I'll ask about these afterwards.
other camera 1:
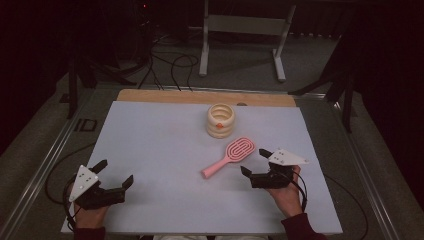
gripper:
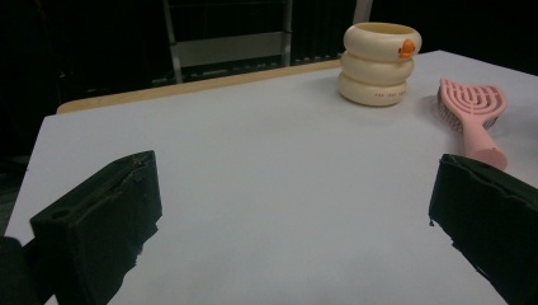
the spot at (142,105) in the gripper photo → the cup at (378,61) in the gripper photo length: 33.2 cm
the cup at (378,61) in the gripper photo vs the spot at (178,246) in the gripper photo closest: The spot at (178,246) in the gripper photo
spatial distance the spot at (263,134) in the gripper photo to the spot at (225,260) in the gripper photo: 17.3 cm
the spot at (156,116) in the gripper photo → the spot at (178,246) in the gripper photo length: 22.0 cm
